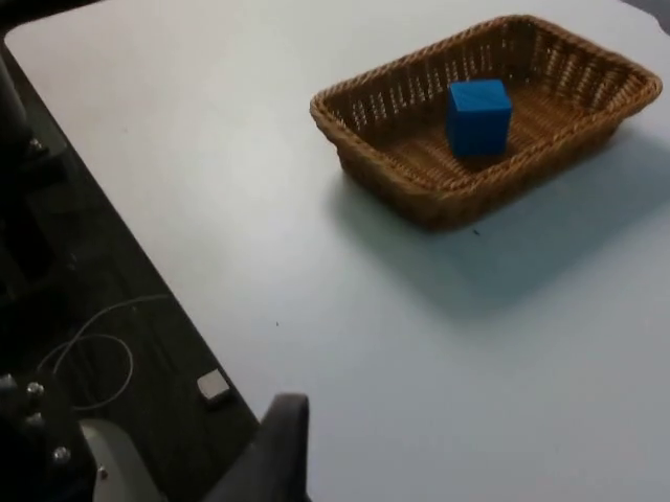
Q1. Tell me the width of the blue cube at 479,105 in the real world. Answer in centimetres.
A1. 5.8

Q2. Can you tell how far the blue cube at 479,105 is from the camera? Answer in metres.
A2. 0.584

